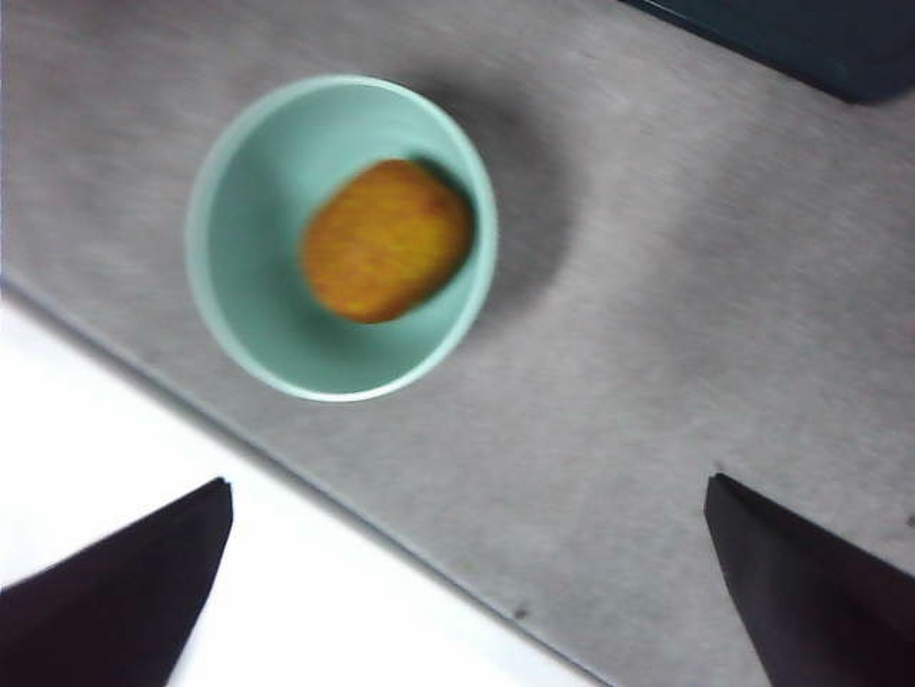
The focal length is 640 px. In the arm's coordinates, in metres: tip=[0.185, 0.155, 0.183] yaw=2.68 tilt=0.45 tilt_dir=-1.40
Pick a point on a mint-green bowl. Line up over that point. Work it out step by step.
Mint-green bowl: at (236, 307)
Where the gripper would land: (571, 407)
Gap right in the picture ~ -0.128 m
Gap up in the picture ~ 0.041 m
Picture right, in the arm's axes = (cos(yaw), sin(yaw)) = (cos(2.68), sin(2.68)) = (-0.895, 0.445)
Picture up, in the arm's axes = (-sin(yaw), cos(yaw)) = (-0.445, -0.895)
Move = gap right * picture right + gap up * picture up = -0.128 * (-0.895, 0.445) + 0.041 * (-0.445, -0.895) = (0.096, -0.094) m
Target = tip + move = (0.185, 0.155) + (0.096, -0.094) = (0.281, 0.061) m
Distance to move = sqrt(0.096**2 + (-0.094)**2) = 0.134 m
Lined up before the move (within 0.02 m)? 0.134 >= 0.02, so no
